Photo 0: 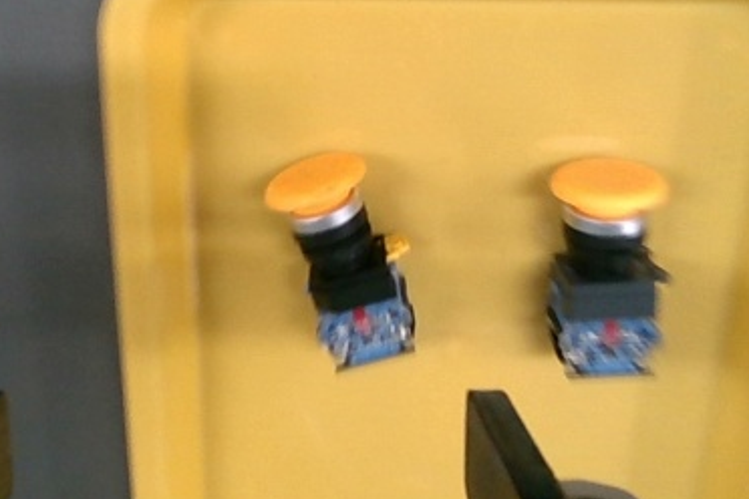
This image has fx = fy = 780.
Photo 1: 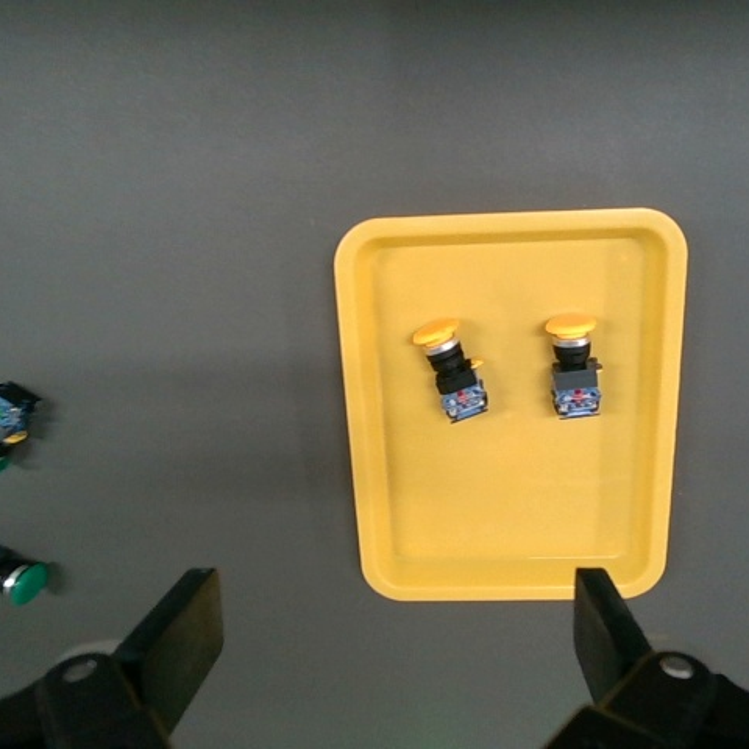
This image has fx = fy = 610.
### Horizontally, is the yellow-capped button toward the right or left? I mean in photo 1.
right

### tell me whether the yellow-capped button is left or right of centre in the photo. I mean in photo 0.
right

